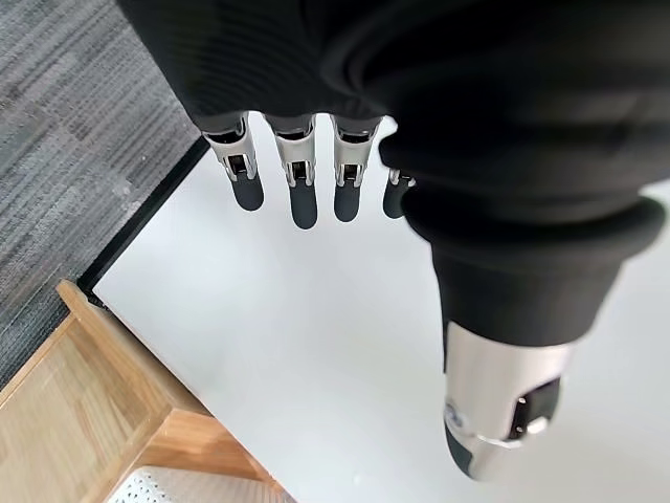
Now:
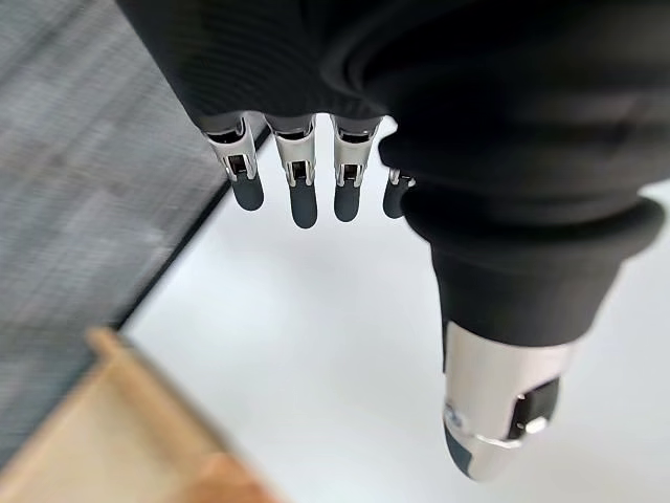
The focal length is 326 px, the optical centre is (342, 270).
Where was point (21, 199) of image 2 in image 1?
out of view
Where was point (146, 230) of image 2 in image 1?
[110, 179]
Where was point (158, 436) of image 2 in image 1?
[121, 389]
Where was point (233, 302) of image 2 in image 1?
[206, 258]
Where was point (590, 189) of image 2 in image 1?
on the gripper
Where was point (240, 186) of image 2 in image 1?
on the gripper
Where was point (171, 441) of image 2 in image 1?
[135, 394]
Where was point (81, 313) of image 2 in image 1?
[38, 265]
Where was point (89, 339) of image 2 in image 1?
[48, 292]
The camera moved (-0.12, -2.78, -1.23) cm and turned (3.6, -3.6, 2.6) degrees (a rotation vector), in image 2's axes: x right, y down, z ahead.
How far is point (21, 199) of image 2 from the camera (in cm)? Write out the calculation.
Same point in image 1: out of view, so can't triangulate
Estimated depth ≈ 47.0 cm
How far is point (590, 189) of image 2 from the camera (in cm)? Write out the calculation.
Same point in image 1: it moves with the camera, so can't triangulate
Estimated depth ≈ 4.9 cm
